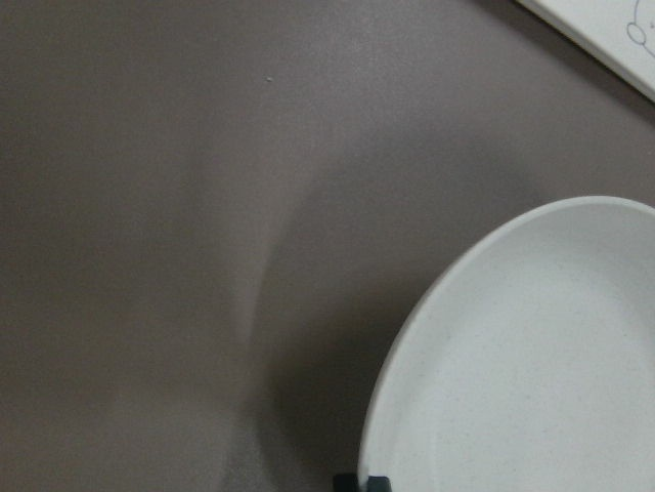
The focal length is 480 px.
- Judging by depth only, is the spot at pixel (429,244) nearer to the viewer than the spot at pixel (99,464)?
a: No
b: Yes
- a: No
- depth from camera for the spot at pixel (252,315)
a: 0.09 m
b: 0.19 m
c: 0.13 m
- b: 0.19 m
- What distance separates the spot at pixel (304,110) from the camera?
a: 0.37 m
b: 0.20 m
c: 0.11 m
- b: 0.20 m
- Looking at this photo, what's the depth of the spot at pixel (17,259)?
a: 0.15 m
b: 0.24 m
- a: 0.15 m
